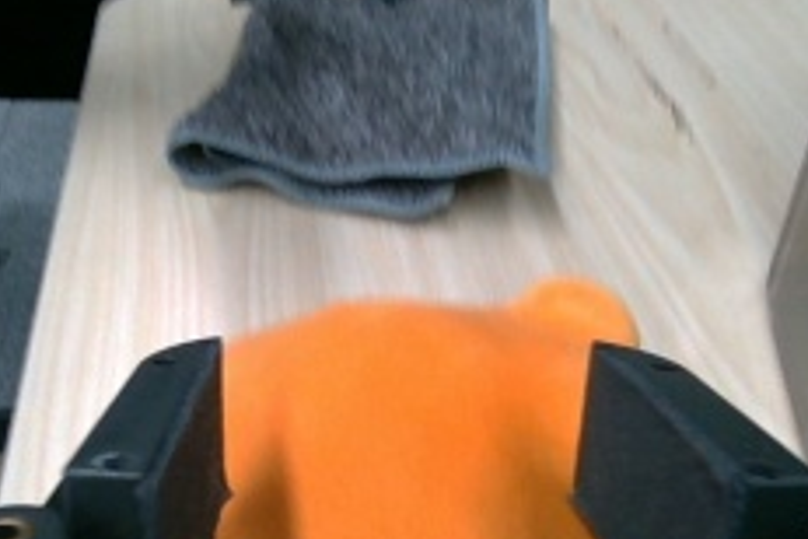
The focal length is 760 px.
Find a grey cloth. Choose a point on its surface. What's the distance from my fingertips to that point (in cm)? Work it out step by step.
Where the fingertips would meet: at (388, 398), depth: about 11.2 cm
Grey cloth: at (383, 96), depth: about 30.5 cm
Forward = object depth - fingertip depth = 30.5 - 11.2 = 19.3 cm
Right of the fingertips: about 1.4 cm
Down from the fingertips: about -10.7 cm
Distance = sqrt(forward^2 + right^2 + down^2) = sqrt(19.3^2 + 1.4^2 + (-10.7)^2) = 22.1 cm
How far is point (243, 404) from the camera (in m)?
0.109
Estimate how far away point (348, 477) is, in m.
0.088
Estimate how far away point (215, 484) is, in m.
0.093
